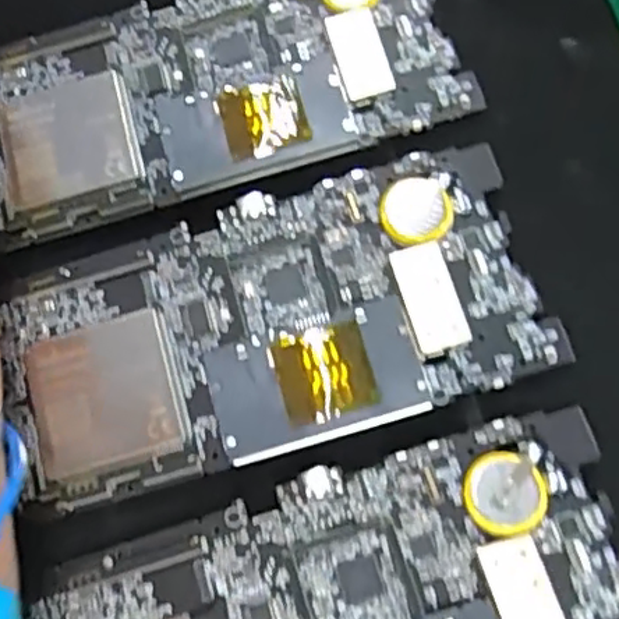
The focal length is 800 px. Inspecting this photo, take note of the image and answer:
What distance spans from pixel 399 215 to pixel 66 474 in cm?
11.9

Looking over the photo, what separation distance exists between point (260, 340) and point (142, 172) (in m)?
0.066

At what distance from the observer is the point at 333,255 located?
233 mm

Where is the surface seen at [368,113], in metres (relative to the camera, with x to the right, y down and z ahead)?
(0.018, -0.059, 0.245)

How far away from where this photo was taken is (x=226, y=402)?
0.218 metres

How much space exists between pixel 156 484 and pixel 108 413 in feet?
0.079

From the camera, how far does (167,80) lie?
0.837 feet

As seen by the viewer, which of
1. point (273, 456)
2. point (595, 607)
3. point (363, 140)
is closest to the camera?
point (595, 607)

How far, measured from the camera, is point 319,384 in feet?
0.716

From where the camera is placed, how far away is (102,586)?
207mm

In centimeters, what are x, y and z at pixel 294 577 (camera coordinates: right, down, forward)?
(-0.4, 6.9, 20.4)

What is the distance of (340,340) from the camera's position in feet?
0.723

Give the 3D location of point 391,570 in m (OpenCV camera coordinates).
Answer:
(0.021, 0.067, 0.203)

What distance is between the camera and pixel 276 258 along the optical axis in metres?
0.233

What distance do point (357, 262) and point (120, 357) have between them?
0.073m

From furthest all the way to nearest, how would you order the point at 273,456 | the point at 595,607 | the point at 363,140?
the point at 363,140
the point at 273,456
the point at 595,607

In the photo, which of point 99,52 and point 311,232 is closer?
point 311,232

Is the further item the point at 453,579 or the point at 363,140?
the point at 363,140

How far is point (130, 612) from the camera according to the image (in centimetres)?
20.5

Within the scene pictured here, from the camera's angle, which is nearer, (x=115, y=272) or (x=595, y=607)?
(x=595, y=607)

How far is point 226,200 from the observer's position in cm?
23.9

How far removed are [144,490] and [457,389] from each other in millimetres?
90
